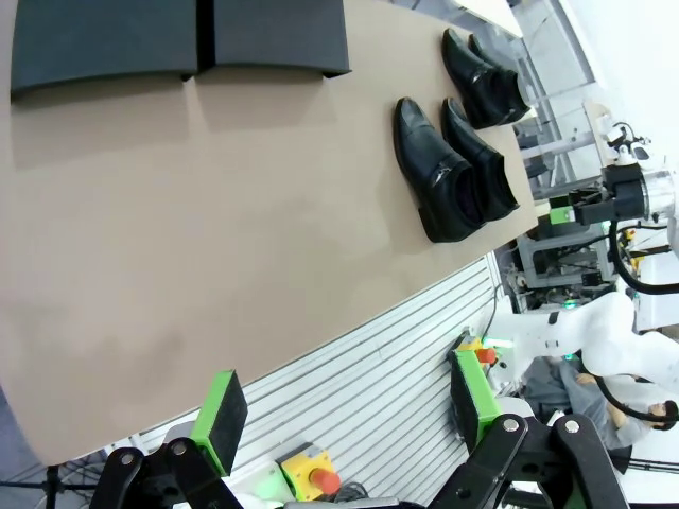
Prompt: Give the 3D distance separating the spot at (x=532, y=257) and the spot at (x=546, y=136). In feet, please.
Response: 5.3 feet

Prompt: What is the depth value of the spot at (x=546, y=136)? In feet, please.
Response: 10.8 feet

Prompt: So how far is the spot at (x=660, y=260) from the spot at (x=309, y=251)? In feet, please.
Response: 8.9 feet

